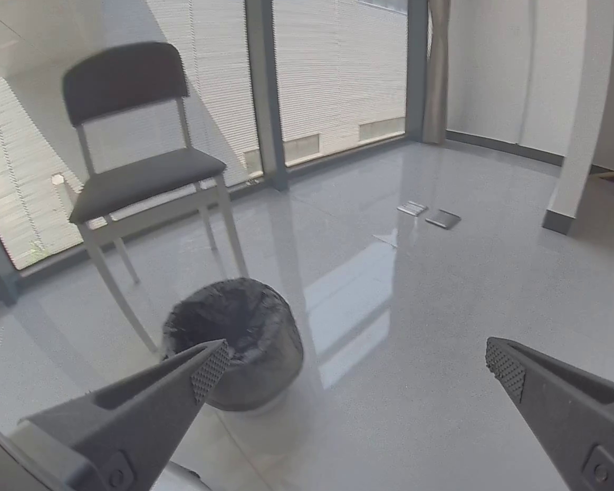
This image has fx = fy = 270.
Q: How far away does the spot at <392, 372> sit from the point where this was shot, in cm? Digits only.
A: 63.5
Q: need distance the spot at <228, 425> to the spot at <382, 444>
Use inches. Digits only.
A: 13.7
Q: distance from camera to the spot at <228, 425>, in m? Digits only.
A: 0.590
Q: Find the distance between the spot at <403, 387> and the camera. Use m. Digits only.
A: 0.600
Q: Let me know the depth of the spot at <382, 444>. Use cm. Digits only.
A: 51.3
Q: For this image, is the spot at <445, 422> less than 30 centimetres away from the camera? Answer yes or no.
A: no
